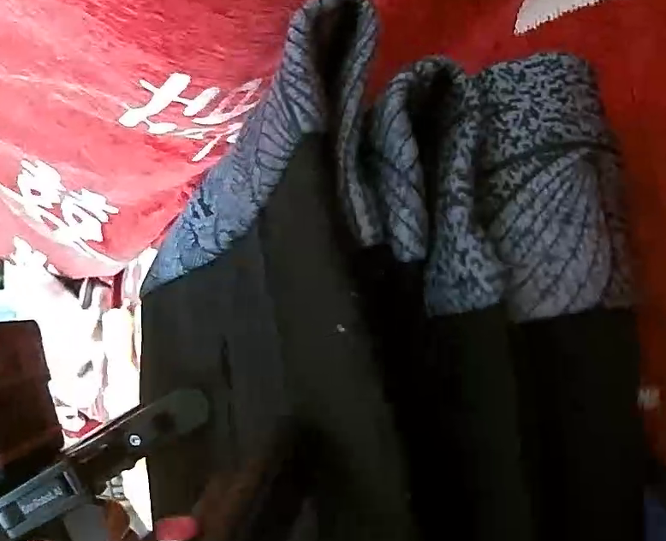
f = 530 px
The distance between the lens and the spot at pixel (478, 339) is 8.8 cm.
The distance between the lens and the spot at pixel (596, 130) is 9.2 cm.
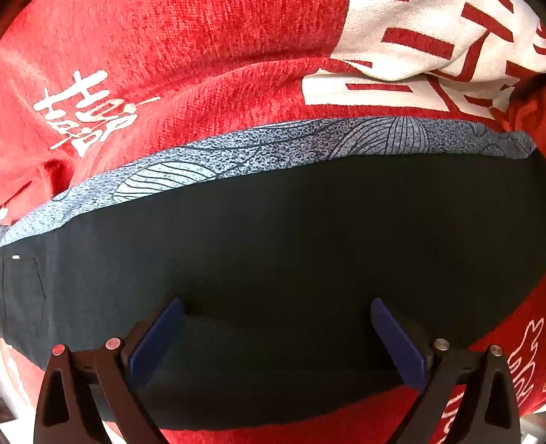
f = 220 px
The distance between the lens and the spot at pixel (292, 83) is 16.2 cm.
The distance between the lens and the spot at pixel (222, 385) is 11.0 cm.
